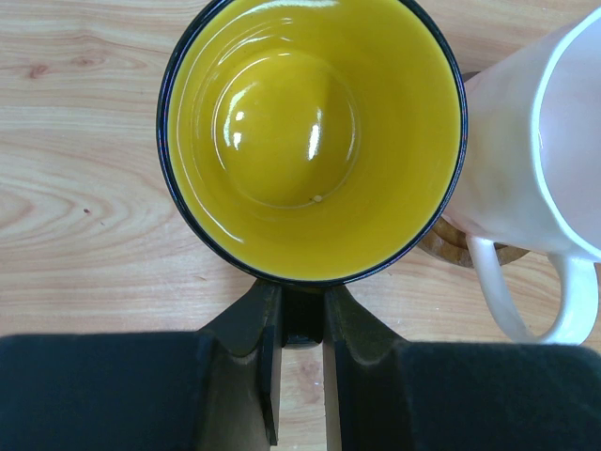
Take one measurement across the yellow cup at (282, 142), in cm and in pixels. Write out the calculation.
Real size ≈ 8.5 cm
Edges: (158, 142), (465, 142)
Apparent size = 465 − 158 = 307 px
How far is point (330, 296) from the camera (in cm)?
10.9
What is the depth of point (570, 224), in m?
0.163
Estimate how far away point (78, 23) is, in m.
0.174
